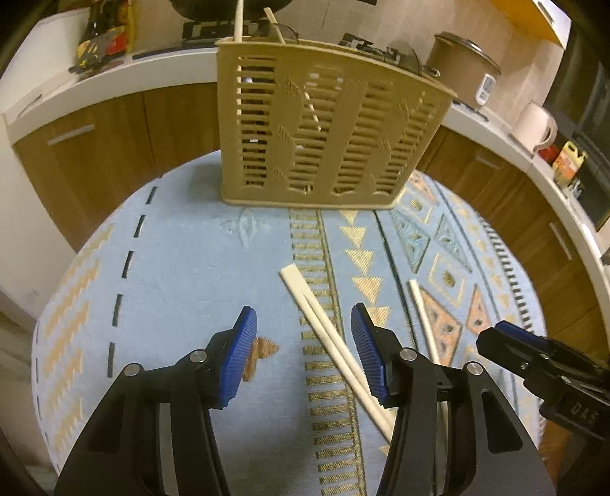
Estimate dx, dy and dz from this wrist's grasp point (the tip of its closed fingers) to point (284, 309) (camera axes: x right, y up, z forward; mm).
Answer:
(-14, -5, 31)

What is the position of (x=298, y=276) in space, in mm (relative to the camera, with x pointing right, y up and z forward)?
(-4, -18, 175)

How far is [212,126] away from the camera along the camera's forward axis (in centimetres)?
32.4

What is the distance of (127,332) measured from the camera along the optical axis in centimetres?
12.6

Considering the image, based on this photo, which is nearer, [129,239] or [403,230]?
[129,239]

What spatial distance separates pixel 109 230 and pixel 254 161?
0.513 ft

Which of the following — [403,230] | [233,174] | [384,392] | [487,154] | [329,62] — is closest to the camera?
[384,392]

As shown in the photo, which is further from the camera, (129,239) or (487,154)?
(487,154)

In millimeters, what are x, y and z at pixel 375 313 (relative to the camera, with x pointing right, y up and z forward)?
(55, -46, 171)

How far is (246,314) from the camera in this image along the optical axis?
10.9 cm

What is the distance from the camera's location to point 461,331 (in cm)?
17.2

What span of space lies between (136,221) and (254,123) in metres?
0.14

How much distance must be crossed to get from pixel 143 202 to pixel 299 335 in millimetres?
196

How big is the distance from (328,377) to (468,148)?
1.944ft

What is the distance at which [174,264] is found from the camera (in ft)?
0.54

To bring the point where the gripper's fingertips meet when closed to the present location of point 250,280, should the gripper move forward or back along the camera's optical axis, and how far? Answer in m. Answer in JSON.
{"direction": "forward", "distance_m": 0.039}

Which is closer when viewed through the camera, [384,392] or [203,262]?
[384,392]

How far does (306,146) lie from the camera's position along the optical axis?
0.17 metres

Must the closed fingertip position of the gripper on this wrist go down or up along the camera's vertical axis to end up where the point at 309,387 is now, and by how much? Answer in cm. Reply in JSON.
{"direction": "down", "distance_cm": 5.2}

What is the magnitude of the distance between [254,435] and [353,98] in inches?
8.91

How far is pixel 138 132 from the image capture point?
286 millimetres

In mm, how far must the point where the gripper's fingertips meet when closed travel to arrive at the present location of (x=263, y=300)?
43

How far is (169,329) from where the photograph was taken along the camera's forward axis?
137 mm

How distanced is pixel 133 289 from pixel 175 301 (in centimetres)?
4.0

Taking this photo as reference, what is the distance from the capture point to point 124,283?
0.477 feet

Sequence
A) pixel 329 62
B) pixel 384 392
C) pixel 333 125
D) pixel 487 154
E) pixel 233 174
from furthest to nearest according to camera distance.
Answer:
1. pixel 487 154
2. pixel 233 174
3. pixel 333 125
4. pixel 329 62
5. pixel 384 392

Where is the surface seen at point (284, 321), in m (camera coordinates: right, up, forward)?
(-0.014, -0.047, 0.157)
